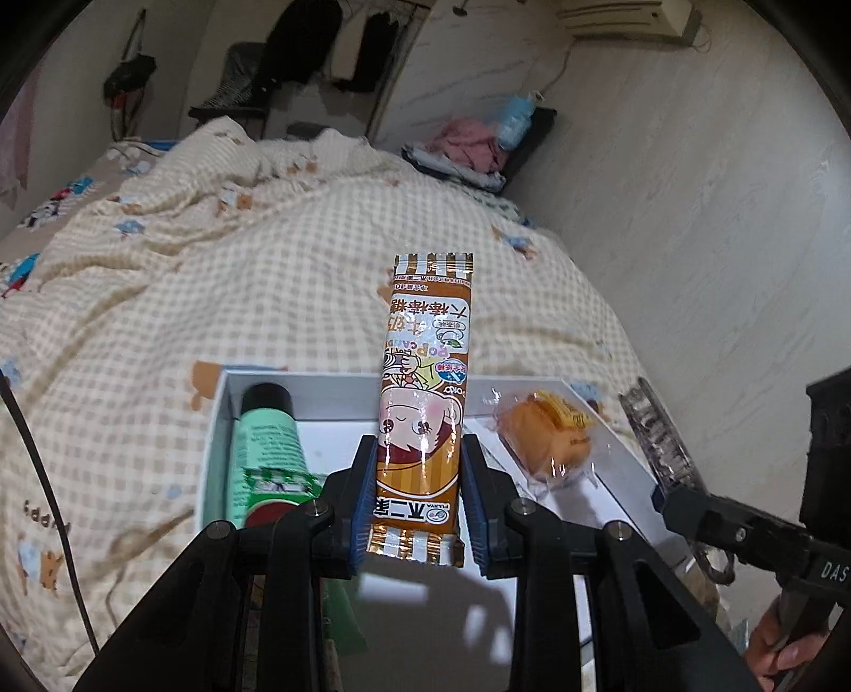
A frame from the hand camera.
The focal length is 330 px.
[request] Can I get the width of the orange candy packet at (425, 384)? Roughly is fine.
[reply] 31 millimeters
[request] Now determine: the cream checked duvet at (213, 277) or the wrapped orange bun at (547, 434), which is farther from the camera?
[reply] the cream checked duvet
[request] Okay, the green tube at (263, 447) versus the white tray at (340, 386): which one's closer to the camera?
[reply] the green tube
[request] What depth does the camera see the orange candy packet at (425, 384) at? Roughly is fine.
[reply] 122 millimeters
